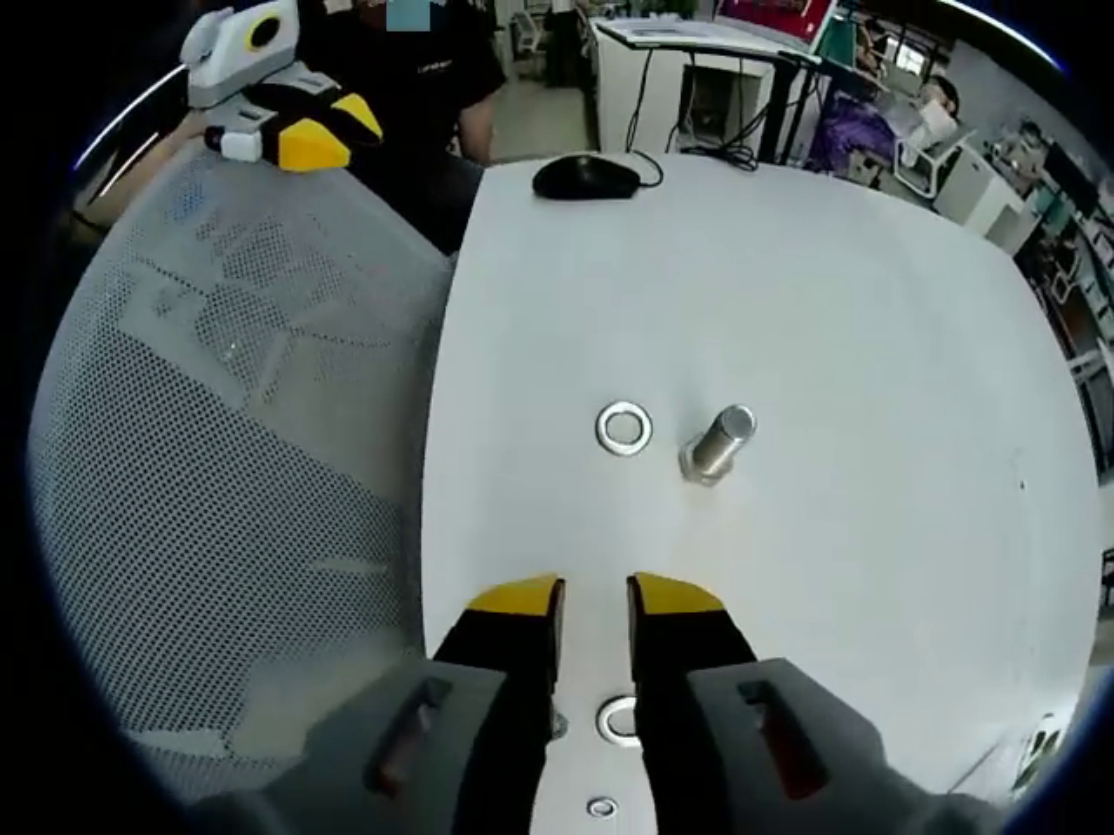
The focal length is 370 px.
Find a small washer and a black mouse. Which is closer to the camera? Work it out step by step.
Small washer: at (620, 447), depth ≈ 23.0 cm
Black mouse: at (582, 174), depth ≈ 32.5 cm
Depths: 23.0 < 32.5
Answer: small washer
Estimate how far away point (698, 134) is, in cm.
175.3
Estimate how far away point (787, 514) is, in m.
0.20
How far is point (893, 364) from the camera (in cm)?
24.3
